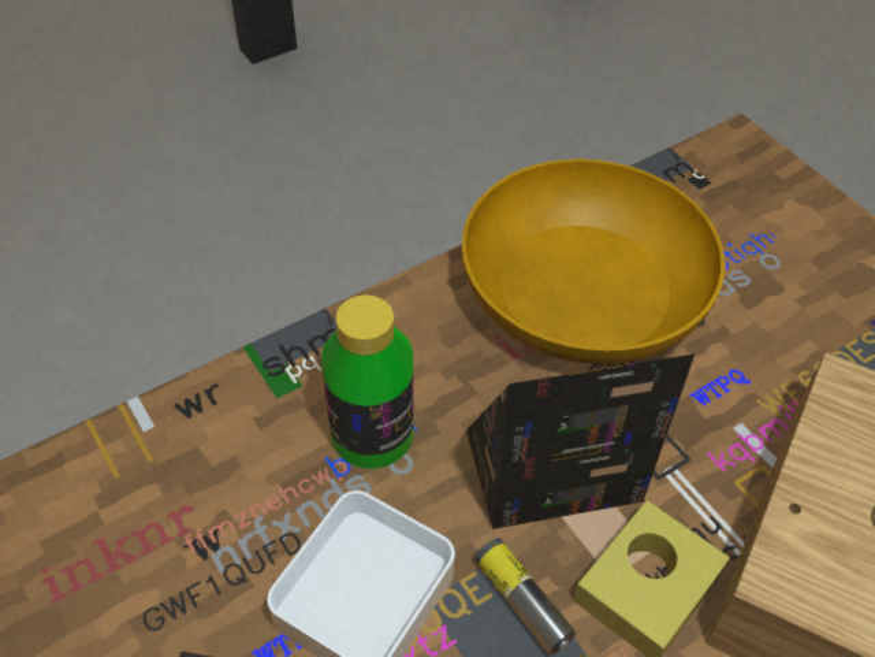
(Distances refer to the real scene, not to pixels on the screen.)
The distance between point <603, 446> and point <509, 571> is 0.084 m.
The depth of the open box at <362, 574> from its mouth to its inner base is 0.022 m.
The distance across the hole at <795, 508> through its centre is 0.006 m.
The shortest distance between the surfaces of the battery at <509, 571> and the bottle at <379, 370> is 0.080 m.
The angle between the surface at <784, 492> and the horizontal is 0°.
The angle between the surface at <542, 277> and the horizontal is 0°.
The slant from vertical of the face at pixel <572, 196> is 41°.
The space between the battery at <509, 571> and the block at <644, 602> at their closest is 0.014 m.
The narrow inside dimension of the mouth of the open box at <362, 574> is 0.069 m.
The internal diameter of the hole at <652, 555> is 0.027 m.
